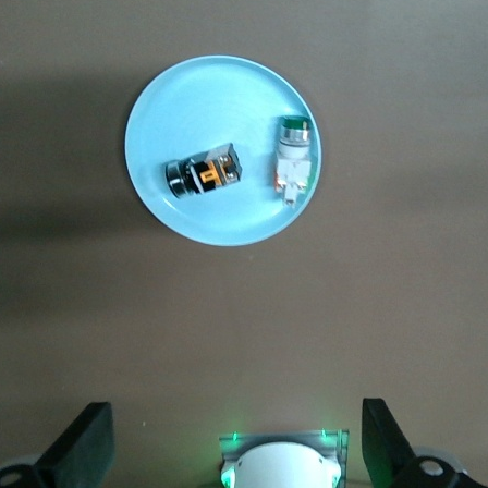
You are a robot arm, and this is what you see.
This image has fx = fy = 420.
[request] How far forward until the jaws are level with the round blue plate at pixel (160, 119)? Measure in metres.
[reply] Close to 0.25 m.
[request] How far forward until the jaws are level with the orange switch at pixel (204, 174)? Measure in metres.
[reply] Close to 0.24 m.
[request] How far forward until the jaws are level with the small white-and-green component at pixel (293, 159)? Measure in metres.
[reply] Close to 0.23 m.
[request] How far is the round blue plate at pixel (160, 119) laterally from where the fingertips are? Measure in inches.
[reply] That's 4 in to the left.
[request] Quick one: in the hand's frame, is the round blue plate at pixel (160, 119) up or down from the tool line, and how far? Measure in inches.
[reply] It's 6 in up in the gripper's frame.
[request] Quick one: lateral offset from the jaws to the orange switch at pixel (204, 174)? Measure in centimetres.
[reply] Probably 5 cm to the left.
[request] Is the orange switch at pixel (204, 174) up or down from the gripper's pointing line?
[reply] Shift up.
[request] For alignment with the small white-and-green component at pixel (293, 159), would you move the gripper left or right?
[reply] Pretty sure it's right.
